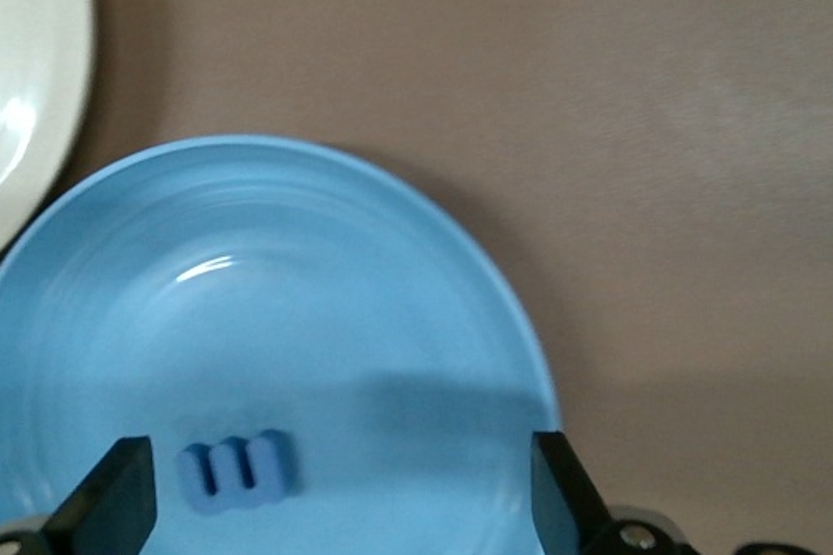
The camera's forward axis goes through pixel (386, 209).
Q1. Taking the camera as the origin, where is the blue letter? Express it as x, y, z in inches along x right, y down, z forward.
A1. (-2.0, 3.5, 8.6)

